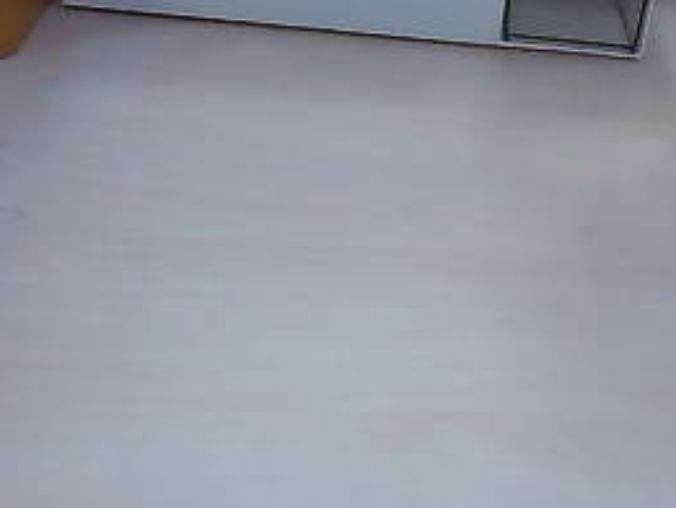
Which is nearer in depth, the spot at (x=120, y=268) or the spot at (x=524, y=130)?
Options: the spot at (x=120, y=268) | the spot at (x=524, y=130)
Answer:
the spot at (x=120, y=268)
Which is nearer in depth, the spot at (x=84, y=270) or the spot at (x=542, y=130)?
Options: the spot at (x=84, y=270) | the spot at (x=542, y=130)
Answer:
the spot at (x=84, y=270)
Which is nearer in depth, the spot at (x=550, y=53) or the spot at (x=146, y=268)?
Options: the spot at (x=146, y=268) | the spot at (x=550, y=53)
Answer:
the spot at (x=146, y=268)
